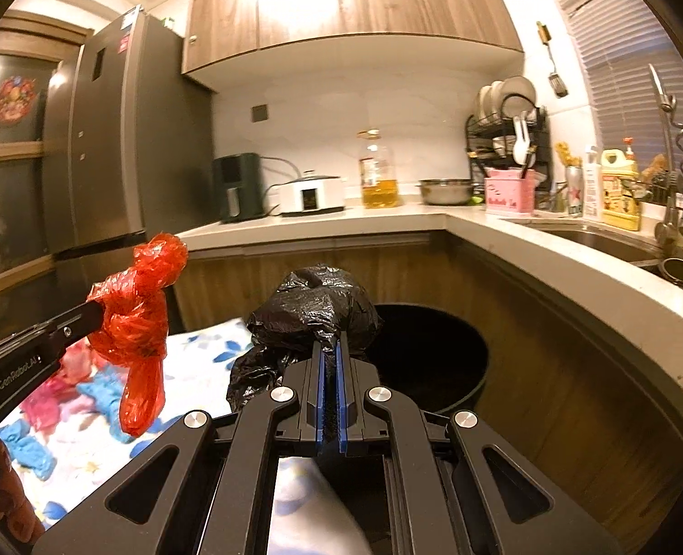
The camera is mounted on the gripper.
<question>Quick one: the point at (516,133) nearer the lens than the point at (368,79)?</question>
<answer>Yep.</answer>
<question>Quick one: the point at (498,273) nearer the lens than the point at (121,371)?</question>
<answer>Nope.</answer>
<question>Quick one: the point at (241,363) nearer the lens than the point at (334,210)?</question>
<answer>Yep.</answer>
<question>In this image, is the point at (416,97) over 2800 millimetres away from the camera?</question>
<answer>Nope.</answer>
